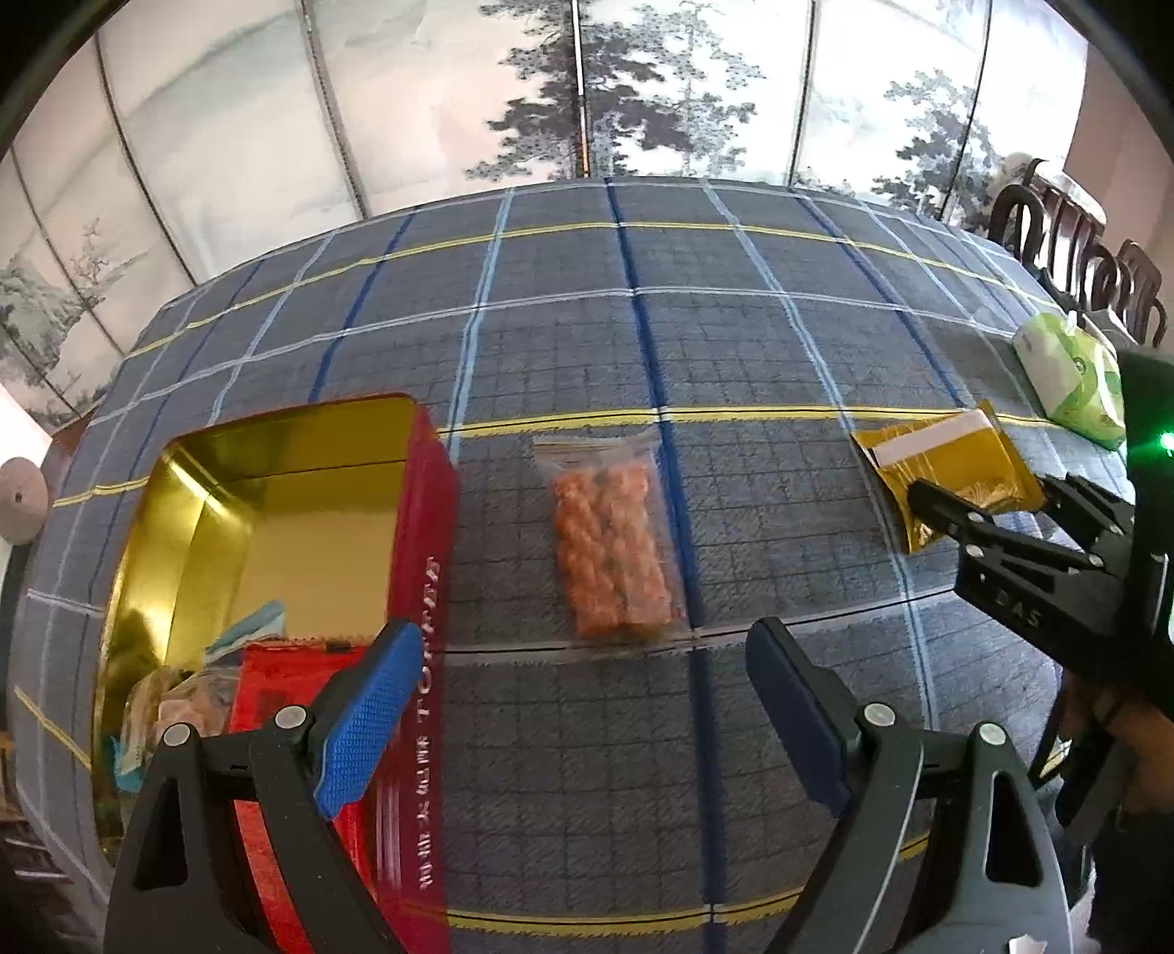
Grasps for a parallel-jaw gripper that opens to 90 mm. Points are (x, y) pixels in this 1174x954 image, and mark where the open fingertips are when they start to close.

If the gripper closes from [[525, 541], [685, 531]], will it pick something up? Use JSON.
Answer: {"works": true}

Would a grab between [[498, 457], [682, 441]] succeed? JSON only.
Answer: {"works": false, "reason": "slips"}

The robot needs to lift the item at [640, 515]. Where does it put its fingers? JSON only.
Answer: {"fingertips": [[530, 544], [677, 527]]}

